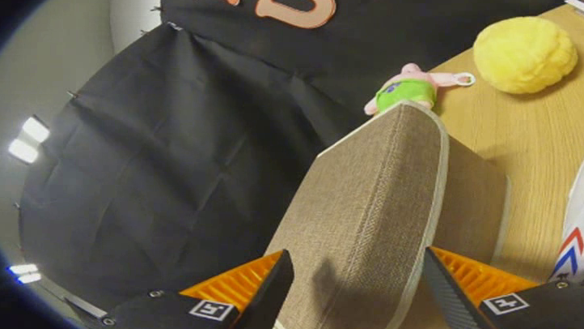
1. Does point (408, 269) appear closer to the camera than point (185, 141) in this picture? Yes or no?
yes
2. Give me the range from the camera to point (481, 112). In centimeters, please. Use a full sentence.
Relative to the camera, point (481, 112) sits at a depth of 27.3 centimetres.
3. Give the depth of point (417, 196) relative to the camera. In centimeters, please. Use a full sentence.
Seen from the camera, point (417, 196) lies at a depth of 13.4 centimetres.
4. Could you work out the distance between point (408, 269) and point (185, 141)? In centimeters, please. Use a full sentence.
Measured point to point, point (408, 269) and point (185, 141) are 85.5 centimetres apart.
